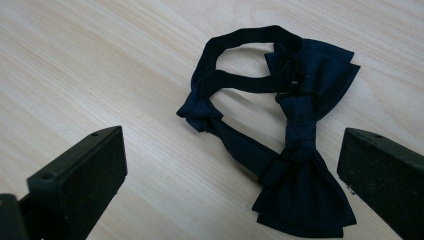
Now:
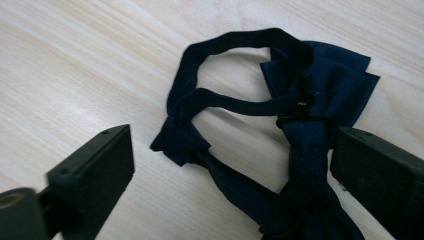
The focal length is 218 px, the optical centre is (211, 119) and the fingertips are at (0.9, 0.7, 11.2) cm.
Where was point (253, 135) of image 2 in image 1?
[258, 112]
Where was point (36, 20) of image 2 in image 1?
[97, 21]
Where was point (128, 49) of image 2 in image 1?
[163, 43]
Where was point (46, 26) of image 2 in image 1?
[104, 26]
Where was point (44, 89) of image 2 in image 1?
[97, 72]
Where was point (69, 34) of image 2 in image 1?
[120, 31]
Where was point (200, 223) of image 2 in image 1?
[210, 184]
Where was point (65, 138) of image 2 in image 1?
[109, 110]
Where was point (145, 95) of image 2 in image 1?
[174, 78]
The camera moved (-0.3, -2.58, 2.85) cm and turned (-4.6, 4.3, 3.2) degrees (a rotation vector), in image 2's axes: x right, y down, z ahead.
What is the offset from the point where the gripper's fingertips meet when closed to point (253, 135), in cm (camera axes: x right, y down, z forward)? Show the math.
Match in image 1: (258, 112)
Lens distortion: small
Without the rotation = (258, 112) rotated by (4.6, -4.3, -3.2) degrees = (240, 92)
Parallax in y = 92 - 135 = -43 px
Pixels from centre = 92 - 119 = -27 px
Depth = (focal length * move down - pixels from centre * move ahead) / parallax = (218 * (-2.58) - (-27) * 2.85) / (-43) = (-562.44 - (-76.95)) / (-43) = -485.49 / (-43) = 11.3 cm
Right of the camera = (x - centre x) * depth / focal length = (253 - 211) * 11.3 / 218 = 2.2 cm
Down from the camera = (y - centre y) * depth / focal length = (135 - 119) * 11.3 / 218 = 0.8 cm
From the fingertips = (right, down, depth) - fingertips = (2.2, 0.8, 11.3) - (0.9, 0.7, 11.2) = (1.3, 0.1, 0.1) cm
If I closed now, would that point be between the fingertips? yes
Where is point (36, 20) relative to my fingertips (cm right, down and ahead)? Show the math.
Match in image 1: (97, 21)
Lens distortion: small
Without the rotation = (97, 21) rotated by (4.6, -4.3, -3.2) degrees = (64, 2)
Parallax in x = 64 - 36 = 28 px
Pixels from centre = 64 - 211 = -147 px
Depth = (focal length * move right - pixels from centre * move ahead) / parallax = (218 * (-0.3) - (-147) * 2.85) / 28 = (-65.4 - (-418.95)) / 28 = 353.55 / 28 = 12.6 cm
Right of the camera = (x - centre x) * depth / focal length = (36 - 211) * 12.6 / 218 = -10.1 cm
Down from the camera = (y - centre y) * depth / focal length = (20 - 119) * 12.6 / 218 = -5.7 cm
From the fingertips = (right, down, depth) - fingertips = (-10.1, -5.7, 12.6) - (0.9, 0.7, 11.2) = (-11.0, -6.4, 1.4) cm
If I closed now, would that point be between the fingertips? no
